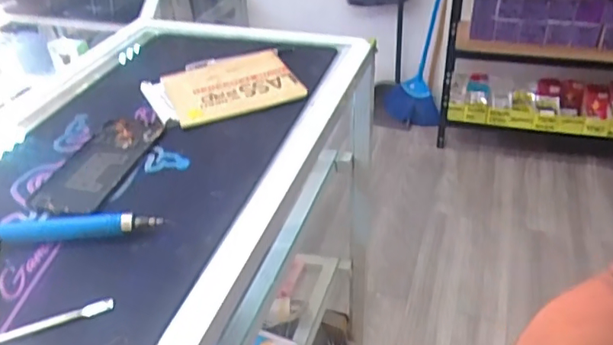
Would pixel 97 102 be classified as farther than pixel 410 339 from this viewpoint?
No

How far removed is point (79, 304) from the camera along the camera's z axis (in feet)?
1.361

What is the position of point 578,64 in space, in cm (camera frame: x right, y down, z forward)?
(123.7, -49.1, 245.2)

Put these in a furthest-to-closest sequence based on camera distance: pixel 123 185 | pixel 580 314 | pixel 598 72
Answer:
pixel 598 72, pixel 123 185, pixel 580 314

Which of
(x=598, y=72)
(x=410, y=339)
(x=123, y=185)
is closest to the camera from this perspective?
(x=123, y=185)

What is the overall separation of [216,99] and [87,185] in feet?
0.661

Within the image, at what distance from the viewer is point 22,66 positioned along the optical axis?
194.2 centimetres

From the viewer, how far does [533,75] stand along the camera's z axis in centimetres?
247.2

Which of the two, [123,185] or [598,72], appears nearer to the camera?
[123,185]

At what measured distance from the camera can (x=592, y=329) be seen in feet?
1.057

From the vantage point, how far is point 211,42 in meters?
1.002

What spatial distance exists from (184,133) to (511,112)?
1.907 metres

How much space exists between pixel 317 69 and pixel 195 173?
0.348 meters

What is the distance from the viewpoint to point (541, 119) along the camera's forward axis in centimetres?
225.1

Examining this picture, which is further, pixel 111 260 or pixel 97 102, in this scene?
pixel 97 102

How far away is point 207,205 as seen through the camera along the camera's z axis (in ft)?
1.663

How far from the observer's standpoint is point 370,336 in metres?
1.674

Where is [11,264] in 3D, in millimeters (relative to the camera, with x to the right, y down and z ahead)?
(-253, 79, 461)

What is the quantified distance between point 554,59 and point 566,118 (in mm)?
361

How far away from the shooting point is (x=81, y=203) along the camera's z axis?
522mm

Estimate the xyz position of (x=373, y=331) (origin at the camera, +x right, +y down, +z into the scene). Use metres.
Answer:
(0.212, 0.500, 1.692)

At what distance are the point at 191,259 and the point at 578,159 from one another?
88.65 inches

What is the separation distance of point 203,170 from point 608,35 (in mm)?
2346
